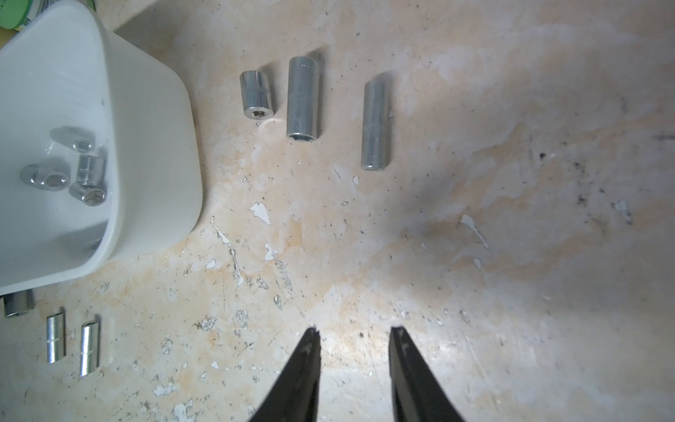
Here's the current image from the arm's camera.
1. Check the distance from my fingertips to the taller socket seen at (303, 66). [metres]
0.145m
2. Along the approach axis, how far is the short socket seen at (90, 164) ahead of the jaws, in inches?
6.4in
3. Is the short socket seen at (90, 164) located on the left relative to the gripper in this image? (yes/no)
Yes
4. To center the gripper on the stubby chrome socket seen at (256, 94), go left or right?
Left
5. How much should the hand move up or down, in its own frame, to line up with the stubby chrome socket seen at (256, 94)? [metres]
Up by 0.080m
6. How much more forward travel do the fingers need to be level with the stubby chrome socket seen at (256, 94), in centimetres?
11.2cm
